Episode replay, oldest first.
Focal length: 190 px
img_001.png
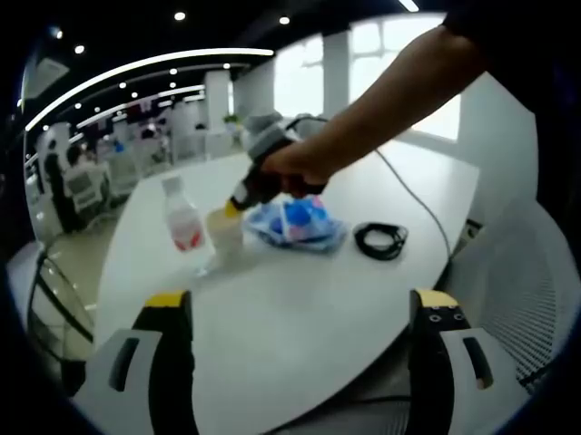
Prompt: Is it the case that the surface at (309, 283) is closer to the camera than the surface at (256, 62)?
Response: Yes.

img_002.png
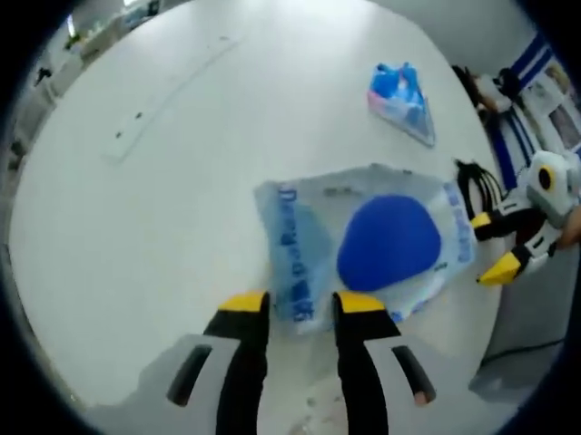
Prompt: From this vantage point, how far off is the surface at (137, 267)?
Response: 0.11 m.

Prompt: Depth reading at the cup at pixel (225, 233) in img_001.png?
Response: 0.30 m.

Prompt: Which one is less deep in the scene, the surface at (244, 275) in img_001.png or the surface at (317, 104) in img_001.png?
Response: The surface at (244, 275) in img_001.png.

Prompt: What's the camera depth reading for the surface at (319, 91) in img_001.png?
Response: 3.14 m.

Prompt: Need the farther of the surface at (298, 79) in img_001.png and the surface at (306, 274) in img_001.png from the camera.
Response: The surface at (298, 79) in img_001.png.

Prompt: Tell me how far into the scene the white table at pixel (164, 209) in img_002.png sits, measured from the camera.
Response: 0.13 m.

